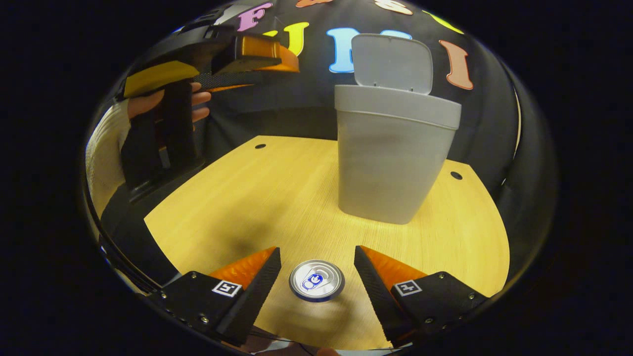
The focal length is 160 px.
### Camera-to-point (265, 73) range? Round it.
Around 21 inches

### Camera-to-light wooden table at (257, 198) range? Round it.
Around 16 inches

### Camera-to-white desktop bin at (393, 163) range? Round it.
Around 9 inches

### Camera-to-point (304, 236) range? Round it.
Around 12 inches

### Camera-to-point (279, 195) range? Round it.
Around 16 inches

### Camera-to-point (379, 210) range? Round it.
Around 11 inches

### Say which is nearer to the lens: point (252, 257) or point (416, 257).
Point (252, 257)

